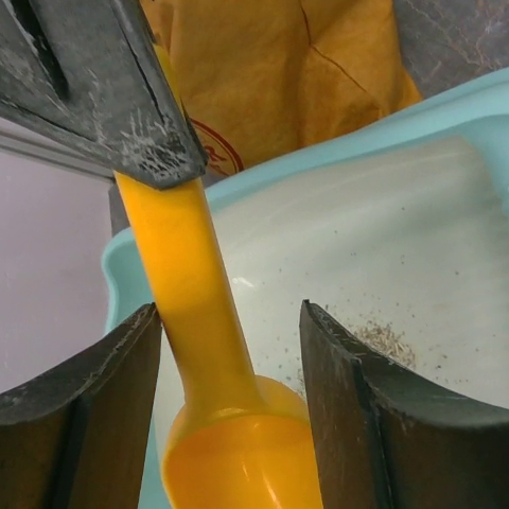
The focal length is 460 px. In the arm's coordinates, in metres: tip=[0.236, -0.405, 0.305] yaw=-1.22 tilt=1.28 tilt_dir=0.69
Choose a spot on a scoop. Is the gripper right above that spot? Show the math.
Scoop: pixel (240, 460)
Going straight down, the gripper lands at: (231, 312)
Offset right in the picture: about -0.005 m
Offset up in the picture: about -0.046 m
Picture right, in the arm's axes = (cos(yaw), sin(yaw)) = (cos(-1.22), sin(-1.22)) = (0.344, -0.939)
Picture up, in the arm's axes = (-sin(yaw), cos(yaw)) = (0.939, 0.344)
Move = offset right * picture right + offset up * picture up = -0.005 * (0.344, -0.939) + (-0.046) * (0.939, 0.344) = (-0.045, -0.011) m
New position = tip + move = (0.236, -0.405) + (-0.045, -0.011) = (0.191, -0.416) m
Length of the move = sqrt((-0.045)^2 + (-0.011)^2) = 0.046 m
Lined up (within 0.02 m)? 0.046 >= 0.02, so no
